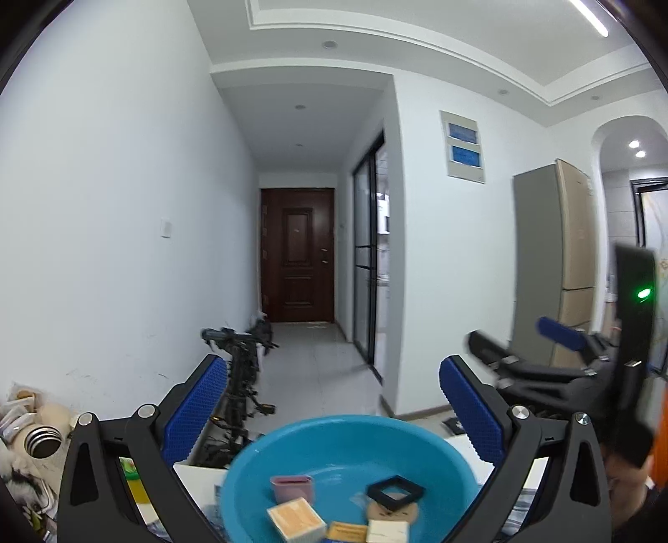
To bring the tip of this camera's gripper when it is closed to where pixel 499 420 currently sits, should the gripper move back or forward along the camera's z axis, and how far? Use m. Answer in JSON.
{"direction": "back", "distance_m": 0.068}

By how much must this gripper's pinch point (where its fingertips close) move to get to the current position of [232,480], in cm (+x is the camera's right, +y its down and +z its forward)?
(-13.7, 23.3, 11.8)

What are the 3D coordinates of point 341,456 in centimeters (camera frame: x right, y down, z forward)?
(1.4, 31.3, 38.4)

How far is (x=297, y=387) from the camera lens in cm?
209.1

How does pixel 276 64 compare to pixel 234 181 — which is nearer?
pixel 276 64

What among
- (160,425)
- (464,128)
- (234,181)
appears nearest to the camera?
(160,425)

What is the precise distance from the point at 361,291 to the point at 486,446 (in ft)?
9.24

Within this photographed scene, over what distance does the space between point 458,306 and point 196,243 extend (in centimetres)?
170.3

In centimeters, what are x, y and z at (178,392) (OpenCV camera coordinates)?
(-5.9, 4.2, 7.7)

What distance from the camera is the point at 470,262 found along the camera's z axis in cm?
148.9

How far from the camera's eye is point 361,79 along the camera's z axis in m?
1.39

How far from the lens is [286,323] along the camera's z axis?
13.481ft

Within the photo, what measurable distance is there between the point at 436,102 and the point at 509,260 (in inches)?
48.42

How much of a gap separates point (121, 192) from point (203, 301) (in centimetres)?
102.4

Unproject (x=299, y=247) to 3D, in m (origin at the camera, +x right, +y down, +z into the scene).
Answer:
(-0.538, -0.533, 3.987)

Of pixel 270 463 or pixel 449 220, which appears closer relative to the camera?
pixel 270 463

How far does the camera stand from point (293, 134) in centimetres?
246.4

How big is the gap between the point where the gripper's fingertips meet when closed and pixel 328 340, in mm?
3309

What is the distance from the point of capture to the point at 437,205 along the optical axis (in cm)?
142.4

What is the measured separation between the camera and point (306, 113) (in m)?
2.00

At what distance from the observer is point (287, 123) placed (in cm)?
219.9

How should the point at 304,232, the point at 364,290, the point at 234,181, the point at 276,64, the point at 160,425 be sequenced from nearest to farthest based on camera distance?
the point at 160,425, the point at 276,64, the point at 234,181, the point at 364,290, the point at 304,232

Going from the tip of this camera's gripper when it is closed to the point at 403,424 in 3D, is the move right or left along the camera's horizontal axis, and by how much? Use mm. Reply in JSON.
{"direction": "right", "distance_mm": 122}

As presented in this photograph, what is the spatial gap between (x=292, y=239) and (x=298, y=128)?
1.90 meters

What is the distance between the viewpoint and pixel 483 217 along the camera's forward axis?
1470mm

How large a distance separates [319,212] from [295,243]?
619 mm
